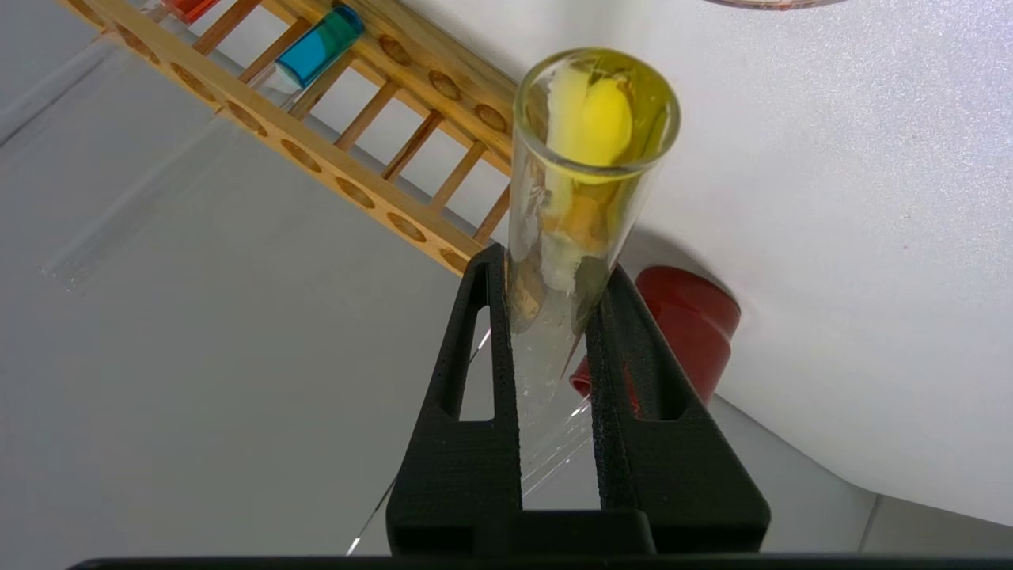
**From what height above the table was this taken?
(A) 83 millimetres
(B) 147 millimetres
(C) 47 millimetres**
B

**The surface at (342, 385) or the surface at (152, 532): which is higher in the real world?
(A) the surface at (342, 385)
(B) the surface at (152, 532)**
B

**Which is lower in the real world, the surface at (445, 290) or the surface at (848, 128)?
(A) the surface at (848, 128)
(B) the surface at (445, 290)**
A

